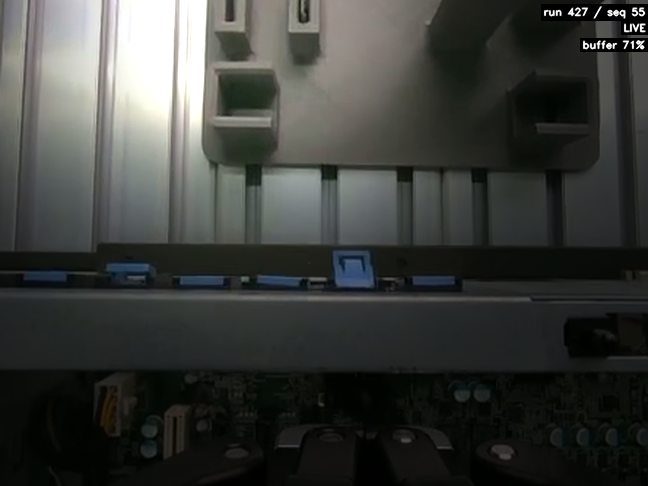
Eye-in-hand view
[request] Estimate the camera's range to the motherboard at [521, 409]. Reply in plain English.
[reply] It's roughly 27.7 cm from the lens.
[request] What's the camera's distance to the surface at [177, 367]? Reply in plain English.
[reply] Close to 12.8 cm.
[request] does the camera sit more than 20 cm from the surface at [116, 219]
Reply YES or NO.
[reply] YES
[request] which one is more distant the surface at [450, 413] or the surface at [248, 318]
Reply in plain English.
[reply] The farther one is the surface at [450, 413].
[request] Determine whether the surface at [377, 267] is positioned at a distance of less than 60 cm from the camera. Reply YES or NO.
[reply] YES
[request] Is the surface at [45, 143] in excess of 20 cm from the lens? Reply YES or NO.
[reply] YES
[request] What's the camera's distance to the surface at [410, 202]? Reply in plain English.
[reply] That's 30.2 cm.
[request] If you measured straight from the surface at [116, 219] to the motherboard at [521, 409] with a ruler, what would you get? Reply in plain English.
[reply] About 22.2 cm apart.
